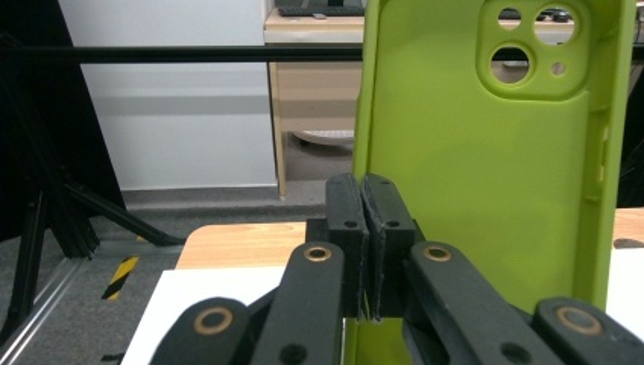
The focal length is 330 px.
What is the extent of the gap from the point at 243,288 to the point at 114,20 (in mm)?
1170

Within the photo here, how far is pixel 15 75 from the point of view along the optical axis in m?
0.899

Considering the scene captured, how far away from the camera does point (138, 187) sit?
4.718ft

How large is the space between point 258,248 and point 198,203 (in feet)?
3.944

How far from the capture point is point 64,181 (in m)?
1.098

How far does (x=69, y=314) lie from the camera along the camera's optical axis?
3.444 ft

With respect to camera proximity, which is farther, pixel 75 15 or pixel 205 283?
pixel 75 15

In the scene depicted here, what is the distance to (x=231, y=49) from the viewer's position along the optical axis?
901 mm

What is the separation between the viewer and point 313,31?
3.747 feet

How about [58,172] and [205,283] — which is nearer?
[205,283]

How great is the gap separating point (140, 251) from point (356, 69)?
3.599 feet

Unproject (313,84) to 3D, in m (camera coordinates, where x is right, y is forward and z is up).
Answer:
(-0.036, 1.283, 0.376)

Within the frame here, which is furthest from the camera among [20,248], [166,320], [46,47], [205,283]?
[20,248]

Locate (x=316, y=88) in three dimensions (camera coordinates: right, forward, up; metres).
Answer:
(-0.025, 1.295, 0.362)

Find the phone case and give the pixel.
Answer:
(486, 175)

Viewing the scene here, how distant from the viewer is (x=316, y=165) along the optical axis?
177.7cm

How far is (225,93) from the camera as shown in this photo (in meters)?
1.241

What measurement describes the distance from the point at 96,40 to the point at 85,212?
2.013ft
